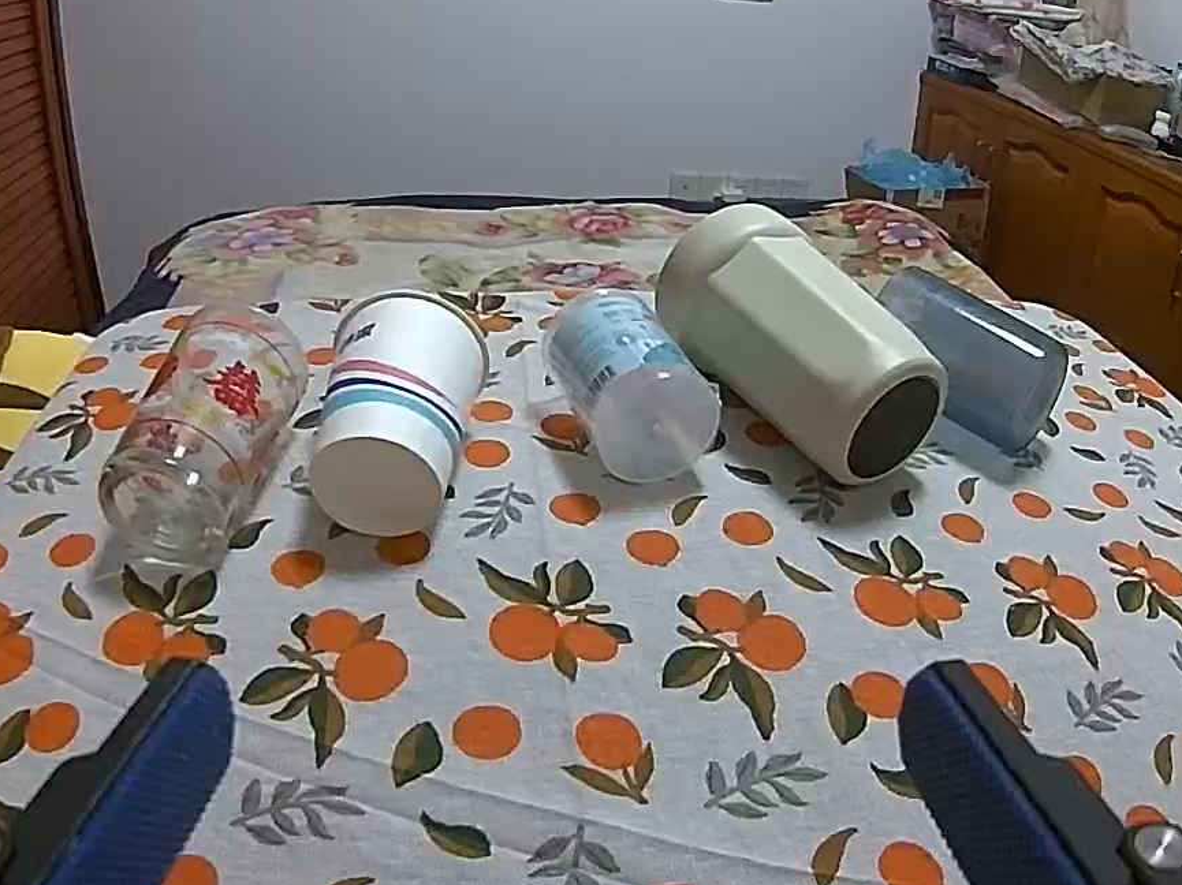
Question: Does the paper cup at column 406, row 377 need moving right or left to be centred horizontally in the frame?
Answer: right

Question: Can you tell me if the paper cup is too wide for a gripper that opens to 30mm? Write 1 for yes and 0 for no.
Answer: 1

